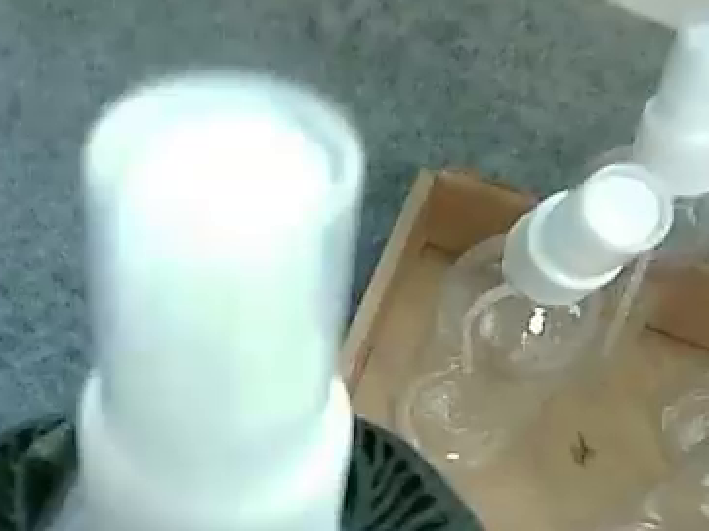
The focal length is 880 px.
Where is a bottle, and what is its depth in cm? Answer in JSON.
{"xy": [518, 317], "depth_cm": 21.9}
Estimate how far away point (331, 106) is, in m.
0.373
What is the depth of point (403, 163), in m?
0.357
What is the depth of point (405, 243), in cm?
29.2
